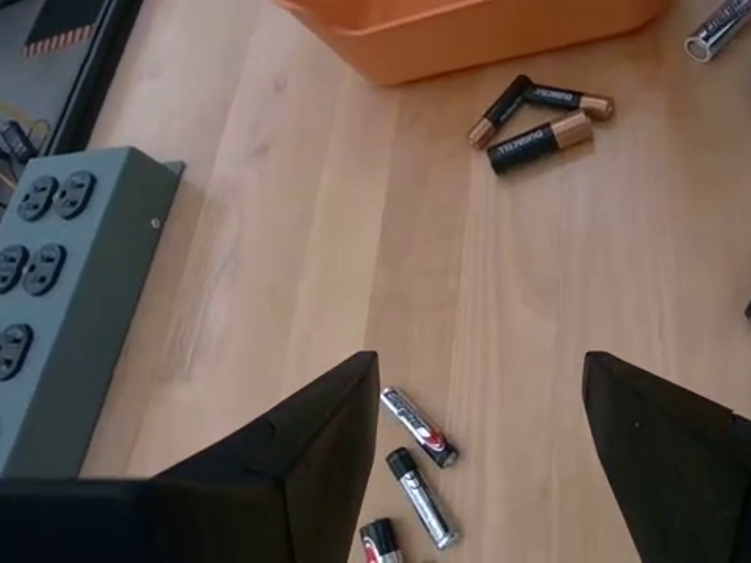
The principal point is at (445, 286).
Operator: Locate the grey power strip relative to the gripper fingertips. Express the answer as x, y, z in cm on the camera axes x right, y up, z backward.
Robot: [-24.3, -1.0, -17.6]
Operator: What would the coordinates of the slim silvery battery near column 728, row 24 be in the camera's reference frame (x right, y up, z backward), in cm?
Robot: [12.3, 11.4, -21.8]
